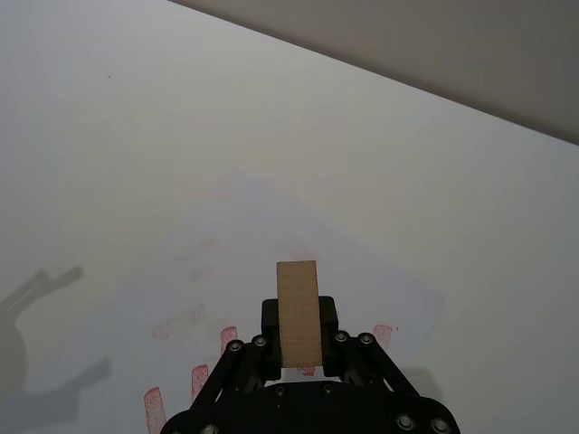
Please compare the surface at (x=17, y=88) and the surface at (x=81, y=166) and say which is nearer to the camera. the surface at (x=81, y=166)
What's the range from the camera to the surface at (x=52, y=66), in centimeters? 41.5 cm
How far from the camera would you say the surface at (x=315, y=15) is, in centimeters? 35.1 cm
